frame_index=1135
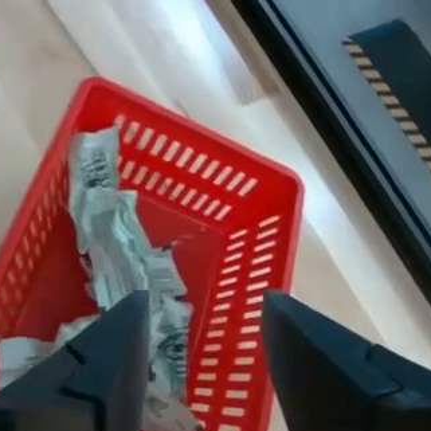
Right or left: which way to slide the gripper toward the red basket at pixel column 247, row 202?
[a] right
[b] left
a
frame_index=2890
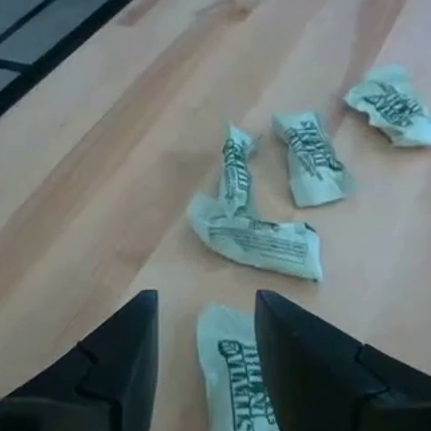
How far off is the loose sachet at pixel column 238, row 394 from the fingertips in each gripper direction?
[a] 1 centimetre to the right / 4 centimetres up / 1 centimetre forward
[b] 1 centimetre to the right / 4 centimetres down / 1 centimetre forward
b
